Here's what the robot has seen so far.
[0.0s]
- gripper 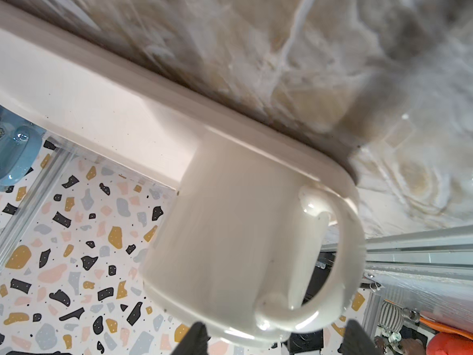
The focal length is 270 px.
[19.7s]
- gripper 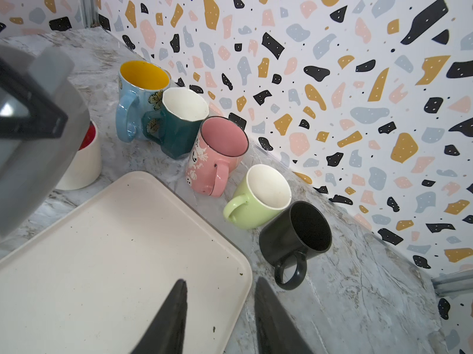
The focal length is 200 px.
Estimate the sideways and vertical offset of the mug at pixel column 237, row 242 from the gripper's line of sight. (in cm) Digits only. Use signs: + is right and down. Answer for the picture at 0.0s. -1.4, -1.7
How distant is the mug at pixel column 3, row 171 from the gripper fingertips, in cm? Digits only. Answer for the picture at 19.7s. 12.5
